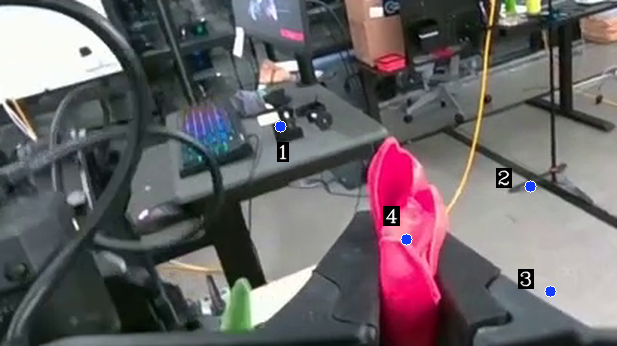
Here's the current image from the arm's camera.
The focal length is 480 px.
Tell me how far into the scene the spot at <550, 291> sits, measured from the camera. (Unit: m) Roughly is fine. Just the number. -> 1.8
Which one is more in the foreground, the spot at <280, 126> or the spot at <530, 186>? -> spot at <280, 126>
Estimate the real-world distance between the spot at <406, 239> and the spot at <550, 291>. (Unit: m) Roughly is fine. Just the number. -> 2.0
